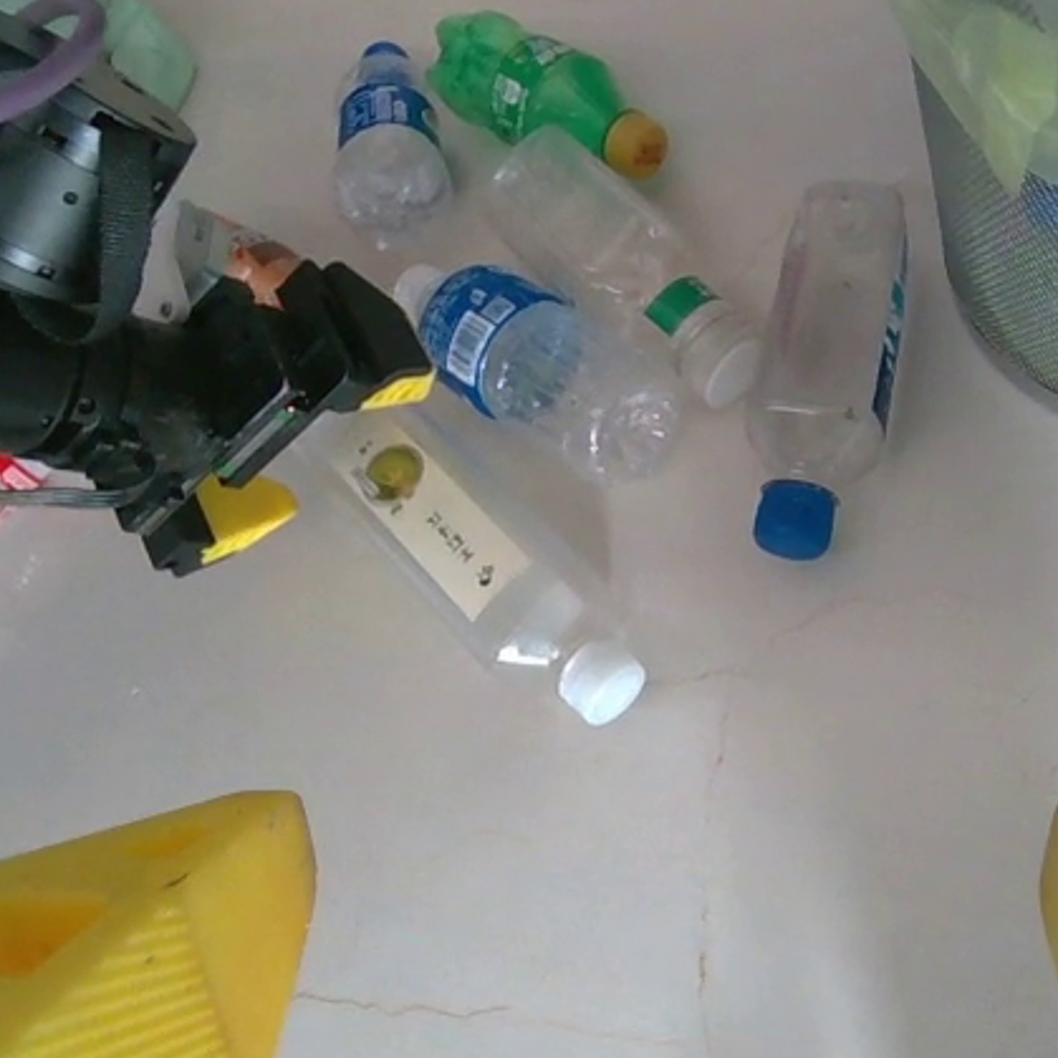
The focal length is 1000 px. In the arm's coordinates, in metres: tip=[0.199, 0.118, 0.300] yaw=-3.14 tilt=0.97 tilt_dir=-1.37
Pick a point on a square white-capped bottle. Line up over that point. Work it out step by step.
Square white-capped bottle: at (481, 554)
Where the gripper would land: (901, 956)
Offset right in the image ≈ -0.147 m
Offset up in the image ≈ 0.143 m
Image right, in the arm's axes = (cos(yaw), sin(yaw)) = (cos(-3.14), sin(-3.14)) = (-1.000, -0.002)
Image up, in the arm's axes = (-sin(yaw), cos(yaw)) = (0.002, -1.000)
Move = offset right × image right + offset up × image up = -0.147 × (-1.000, -0.002) + 0.143 × (0.002, -1.000) = (0.147, -0.143) m
Target = tip + move = (0.199, 0.118) + (0.147, -0.143) = (0.346, -0.025) m
Distance to move = √(0.147² + (-0.143)²) = 0.205 m
Already lined up (within 0.02 m)? 0.205 ≥ 0.02, so no
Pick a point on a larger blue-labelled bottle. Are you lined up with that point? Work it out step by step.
Larger blue-labelled bottle: at (523, 364)
Where the gripper would land: (901, 956)
Offset right in the image ≈ -0.140 m
Offset up in the image ≈ 0.238 m
Image right, in the arm's axes = (cos(yaw), sin(yaw)) = (cos(-3.14), sin(-3.14)) = (-1.000, -0.002)
Image up, in the arm's axes = (-sin(yaw), cos(yaw)) = (0.002, -1.000)
Move = offset right × image right + offset up × image up = -0.140 × (-1.000, -0.002) + 0.238 × (0.002, -1.000) = (0.140, -0.238) m
Target = tip + move = (0.199, 0.118) + (0.140, -0.238) = (0.339, -0.120) m
Distance to move = √(0.140² + (-0.238)²) = 0.276 m
Lined up (within 0.02 m)? 0.276 ≥ 0.02, so no
